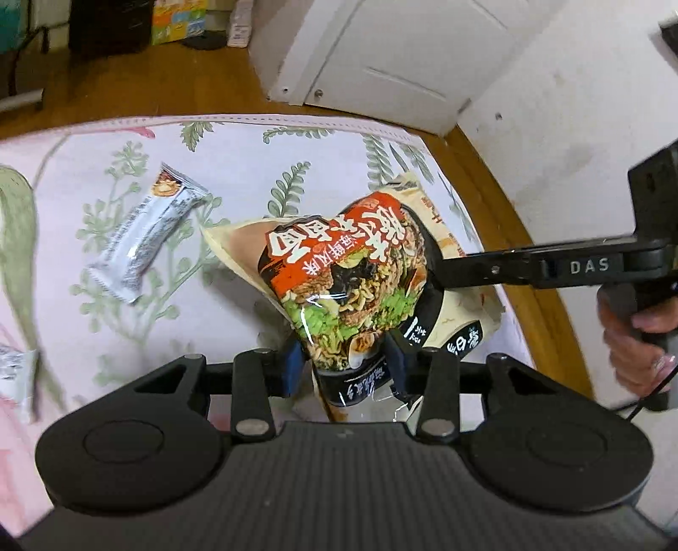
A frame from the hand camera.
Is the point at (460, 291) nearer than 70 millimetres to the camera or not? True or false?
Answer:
false
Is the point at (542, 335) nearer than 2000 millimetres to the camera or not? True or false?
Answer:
true
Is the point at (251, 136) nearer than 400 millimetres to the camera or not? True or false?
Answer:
true
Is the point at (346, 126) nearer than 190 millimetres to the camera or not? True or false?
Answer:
false
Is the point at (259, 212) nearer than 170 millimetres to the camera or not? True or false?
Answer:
false
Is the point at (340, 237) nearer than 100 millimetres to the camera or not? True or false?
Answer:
false
